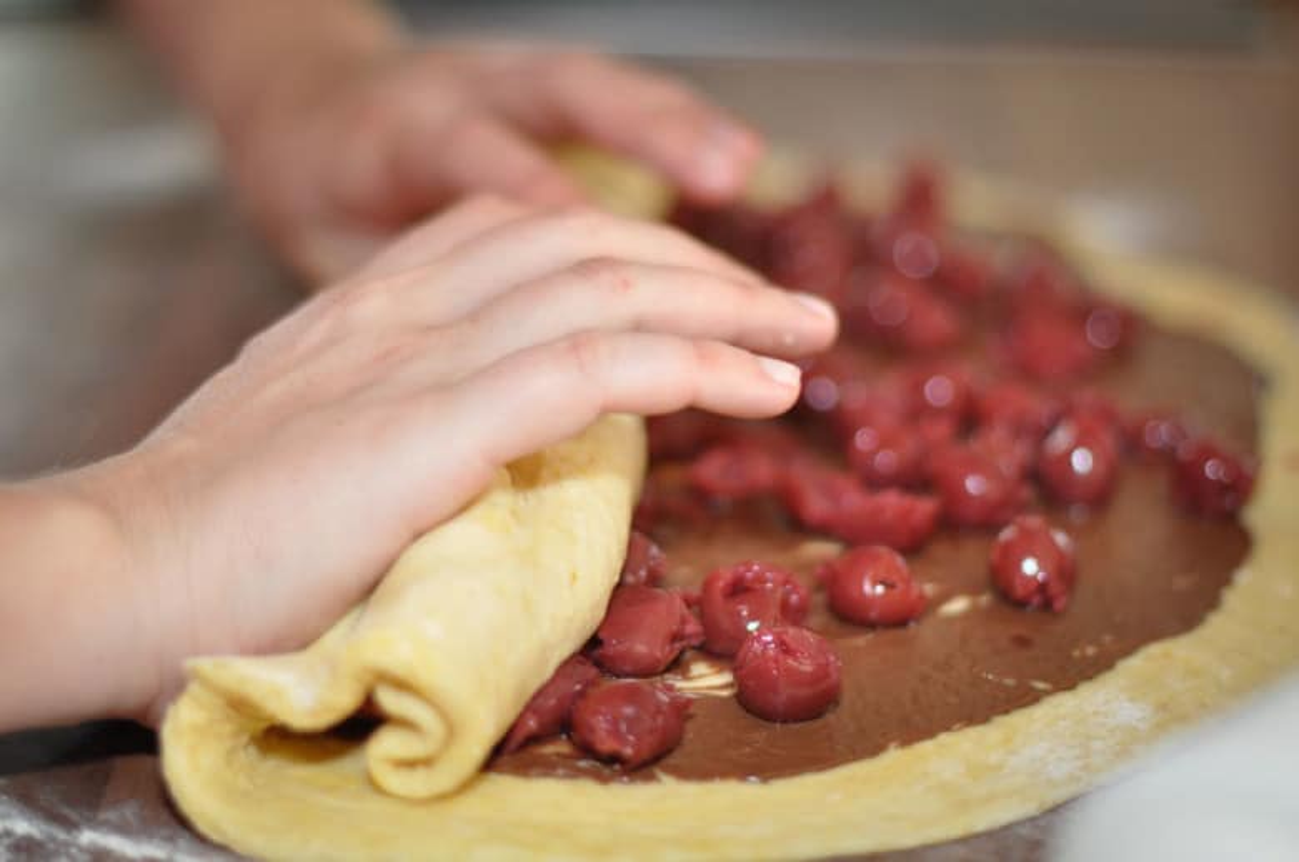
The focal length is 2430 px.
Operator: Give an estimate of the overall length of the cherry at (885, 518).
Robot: 22 millimetres.
